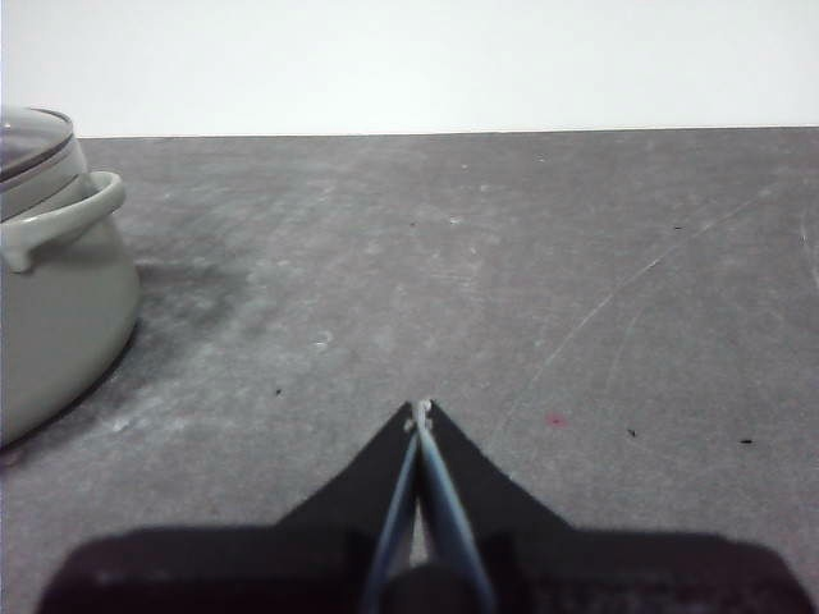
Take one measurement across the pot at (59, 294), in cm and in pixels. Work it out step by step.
Real span ≈ 16.6 cm
Edge pixels: (70, 120), (70, 404)
Span in pixels = 404 - 120 = 284 px
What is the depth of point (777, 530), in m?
0.239
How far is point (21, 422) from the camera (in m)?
0.295
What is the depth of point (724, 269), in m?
0.416
